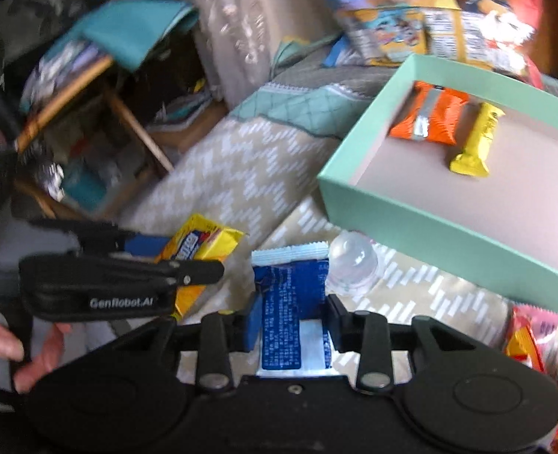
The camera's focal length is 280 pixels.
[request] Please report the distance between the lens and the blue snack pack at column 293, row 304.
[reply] 0.127 m
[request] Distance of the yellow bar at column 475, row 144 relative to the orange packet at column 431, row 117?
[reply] 0.058 m
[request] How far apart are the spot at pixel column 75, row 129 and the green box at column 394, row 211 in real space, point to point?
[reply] 1.342 m
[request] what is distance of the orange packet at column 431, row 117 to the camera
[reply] 0.243 m
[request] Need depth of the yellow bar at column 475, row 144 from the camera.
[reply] 0.209 m
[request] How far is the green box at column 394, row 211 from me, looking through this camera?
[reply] 0.173 m
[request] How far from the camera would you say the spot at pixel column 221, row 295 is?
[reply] 0.241 m
